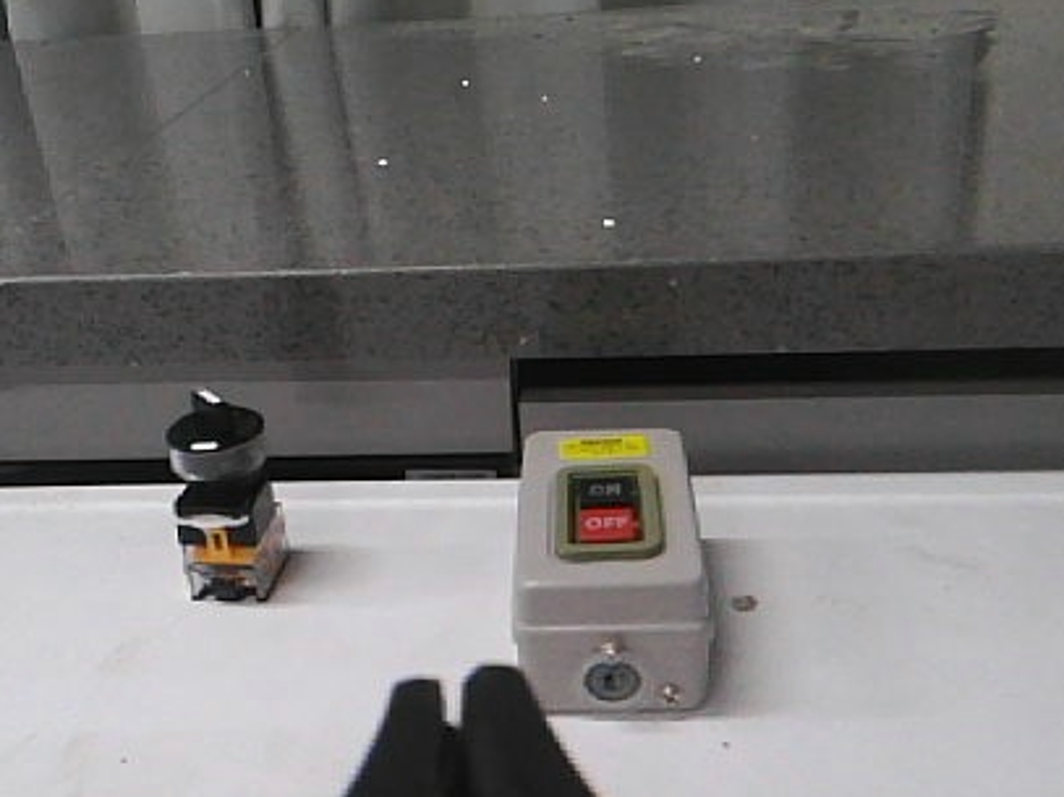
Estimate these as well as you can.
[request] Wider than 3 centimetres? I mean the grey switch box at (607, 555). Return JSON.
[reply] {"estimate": true}
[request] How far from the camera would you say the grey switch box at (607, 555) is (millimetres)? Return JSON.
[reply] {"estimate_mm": 384}
